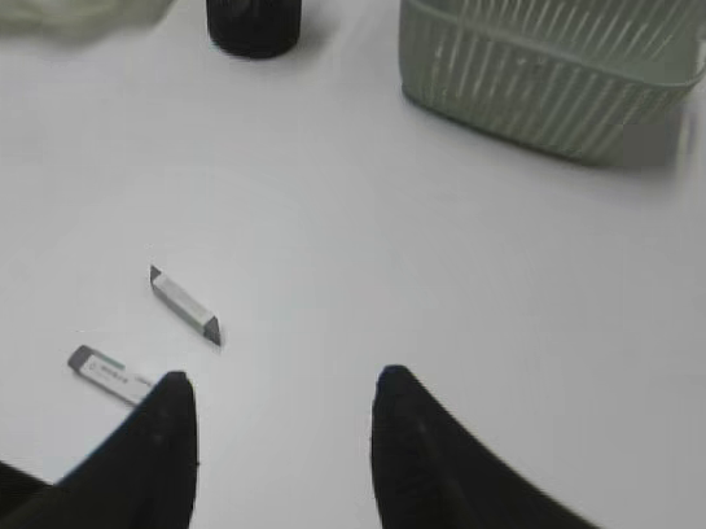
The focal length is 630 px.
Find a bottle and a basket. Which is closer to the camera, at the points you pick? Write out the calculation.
Bottle: pixel (253, 29), depth: about 48.5 cm
Basket: pixel (552, 77), depth: about 40.4 cm
Comparison: 40.4 < 48.5
Answer: basket
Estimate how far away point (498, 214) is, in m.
0.431
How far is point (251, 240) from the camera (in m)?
0.408
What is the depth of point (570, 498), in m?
0.335
